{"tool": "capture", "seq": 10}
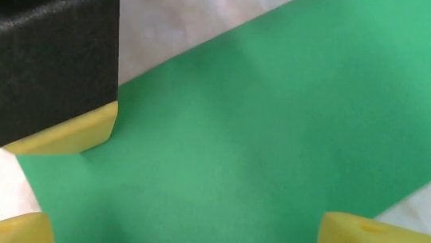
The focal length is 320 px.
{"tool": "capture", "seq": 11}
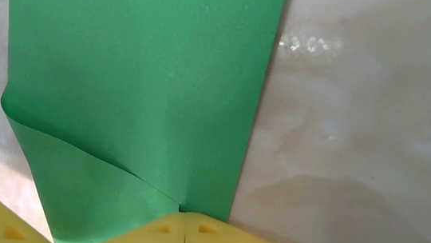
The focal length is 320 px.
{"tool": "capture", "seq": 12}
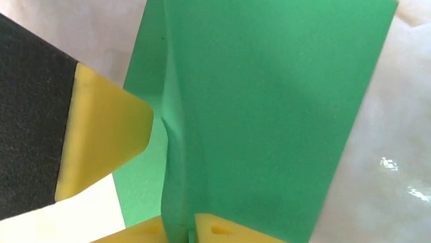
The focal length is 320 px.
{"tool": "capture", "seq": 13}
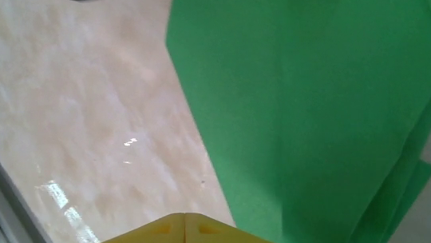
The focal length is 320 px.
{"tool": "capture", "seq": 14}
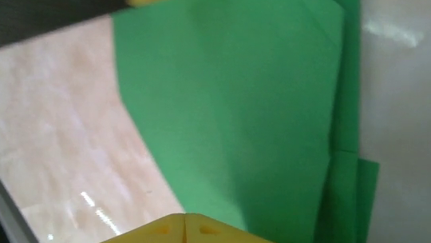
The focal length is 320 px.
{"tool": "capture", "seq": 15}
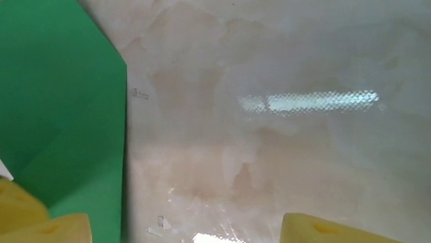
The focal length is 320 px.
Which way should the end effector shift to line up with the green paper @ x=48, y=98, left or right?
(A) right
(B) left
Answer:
(B) left
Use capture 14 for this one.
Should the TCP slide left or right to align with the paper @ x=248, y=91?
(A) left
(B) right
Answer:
(B) right
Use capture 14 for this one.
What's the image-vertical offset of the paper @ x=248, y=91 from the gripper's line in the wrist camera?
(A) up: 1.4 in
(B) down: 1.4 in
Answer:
(A) up: 1.4 in
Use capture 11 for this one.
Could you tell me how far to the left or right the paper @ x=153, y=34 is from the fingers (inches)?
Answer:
left: 0.3 in
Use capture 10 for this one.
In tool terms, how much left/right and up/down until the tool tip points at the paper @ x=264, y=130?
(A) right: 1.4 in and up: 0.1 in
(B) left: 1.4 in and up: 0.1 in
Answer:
(A) right: 1.4 in and up: 0.1 in
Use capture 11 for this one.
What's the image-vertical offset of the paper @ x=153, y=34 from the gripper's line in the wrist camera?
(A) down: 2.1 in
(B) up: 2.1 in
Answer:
(B) up: 2.1 in
